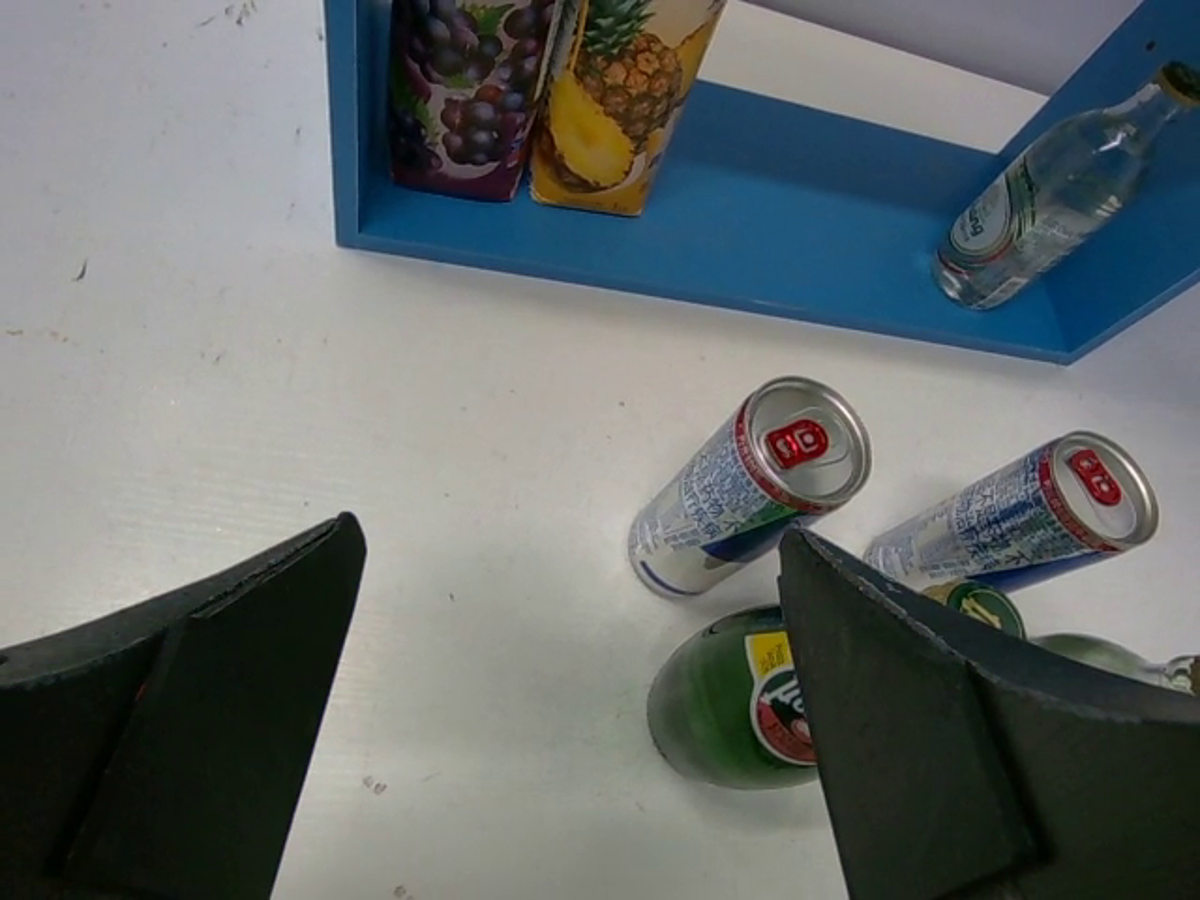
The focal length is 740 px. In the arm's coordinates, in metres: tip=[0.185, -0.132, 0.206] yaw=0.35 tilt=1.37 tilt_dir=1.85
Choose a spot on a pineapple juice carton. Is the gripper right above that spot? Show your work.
Pineapple juice carton: pixel (627, 57)
Where the gripper would land: (445, 694)
Gap right in the image ≈ 0.041 m
Gap up in the image ≈ 0.275 m
Image right, in the arm's axes = (cos(yaw), sin(yaw)) = (cos(0.35), sin(0.35)) = (0.939, 0.343)
Image up, in the arm's axes = (-sin(yaw), cos(yaw)) = (-0.343, 0.939)
Move = gap right × image right + gap up × image up = 0.041 × (0.939, 0.343) + 0.275 × (-0.343, 0.939) = (-0.056, 0.272) m
Goal = tip + move = (0.185, -0.132) + (-0.056, 0.272) = (0.129, 0.140) m
Length of the move = √((-0.056)² + 0.272²) = 0.278 m
Lined up (within 0.02 m)? 0.278 ≥ 0.02, so no
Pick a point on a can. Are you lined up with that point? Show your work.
Can: pixel (790, 458)
Where the gripper would land: (445, 694)
Gap right in the image ≈ 0.098 m
Gap up in the image ≈ 0.067 m
Image right, in the arm's axes = (cos(yaw), sin(yaw)) = (cos(0.35), sin(0.35)) = (0.939, 0.343)
Image up, in the arm's axes = (-sin(yaw), cos(yaw)) = (-0.343, 0.939)
Move = gap right × image right + gap up × image up = 0.098 × (0.939, 0.343) + 0.067 × (-0.343, 0.939) = (0.069, 0.097) m
Goal = tip + move = (0.185, -0.132) + (0.069, 0.097) = (0.254, -0.035) m
Length of the move = √(0.069² + 0.097²) = 0.119 m
Lined up (within 0.02 m)? 0.119 ≥ 0.02, so no
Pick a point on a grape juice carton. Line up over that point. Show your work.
Grape juice carton: pixel (464, 74)
Where the gripper would land: (445, 694)
Gap right in the image ≈ -0.032 m, ignoring height (the point only appears right of the landing spot because of the viewpoint)
Gap up in the image ≈ 0.263 m
Image right, in the arm's axes = (cos(yaw), sin(yaw)) = (cos(0.35), sin(0.35)) = (0.939, 0.343)
Image up, in the arm's axes = (-sin(yaw), cos(yaw)) = (-0.343, 0.939)
Move = gap right × image right + gap up × image up = -0.032 × (0.939, 0.343) + 0.263 × (-0.343, 0.939) = (-0.120, 0.236) m
Goal = tip + move = (0.185, -0.132) + (-0.120, 0.236) = (0.065, 0.104) m
Length of the move = √((-0.120)² + 0.236²) = 0.265 m
Lined up already (within 0.02 m)? 0.265 ≥ 0.02, so no
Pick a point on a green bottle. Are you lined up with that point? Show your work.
Green bottle: pixel (726, 704)
Where the gripper would land: (445, 694)
Gap right in the image ≈ 0.090 m
Gap up in the image ≈ -0.011 m
Image right, in the arm's axes = (cos(yaw), sin(yaw)) = (cos(0.35), sin(0.35)) = (0.939, 0.343)
Image up, in the arm's axes = (-sin(yaw), cos(yaw)) = (-0.343, 0.939)
Move = gap right × image right + gap up × image up = 0.090 × (0.939, 0.343) + (-0.011) × (-0.343, 0.939) = (0.088, 0.021) m
Goal = tip + move = (0.185, -0.132) + (0.088, 0.021) = (0.273, -0.111) m
Length of the move = √(0.088² + 0.021²) = 0.090 m
Lined up (within 0.02 m)? 0.090 ≥ 0.02, so no
